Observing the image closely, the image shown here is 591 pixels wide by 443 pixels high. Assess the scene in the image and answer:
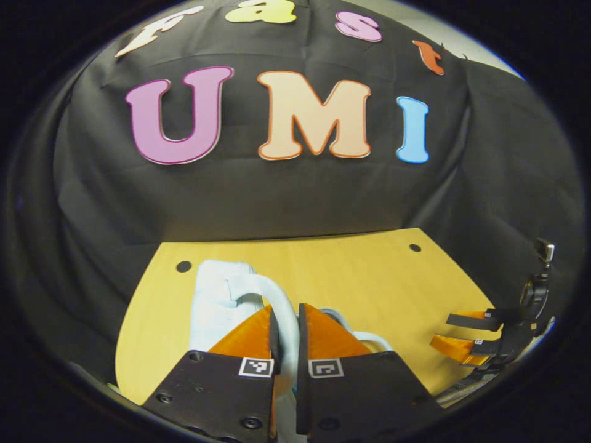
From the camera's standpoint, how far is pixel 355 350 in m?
0.08

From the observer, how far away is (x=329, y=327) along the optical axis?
4.01 inches

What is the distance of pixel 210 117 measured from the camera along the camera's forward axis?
40.7 centimetres

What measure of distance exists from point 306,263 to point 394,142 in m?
0.55

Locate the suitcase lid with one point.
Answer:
(215,295)

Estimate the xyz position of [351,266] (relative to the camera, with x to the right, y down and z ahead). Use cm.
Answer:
(18.1, 16.2, 60.0)

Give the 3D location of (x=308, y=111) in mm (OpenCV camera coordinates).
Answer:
(37, -337, 455)

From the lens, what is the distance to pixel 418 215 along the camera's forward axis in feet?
2.52

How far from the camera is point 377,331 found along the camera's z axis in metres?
0.38

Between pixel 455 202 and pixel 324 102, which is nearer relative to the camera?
pixel 324 102

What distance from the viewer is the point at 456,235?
0.75 metres

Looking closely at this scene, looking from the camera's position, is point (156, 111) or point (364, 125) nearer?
point (156, 111)

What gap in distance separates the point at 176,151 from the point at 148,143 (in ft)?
0.34

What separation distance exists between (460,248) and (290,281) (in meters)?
0.93

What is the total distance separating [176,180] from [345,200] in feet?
1.82

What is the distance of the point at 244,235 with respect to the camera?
0.68 meters

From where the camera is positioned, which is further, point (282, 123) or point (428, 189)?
point (428, 189)

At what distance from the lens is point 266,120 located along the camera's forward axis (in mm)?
452

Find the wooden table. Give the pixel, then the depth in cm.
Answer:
[343,271], 57.8 cm
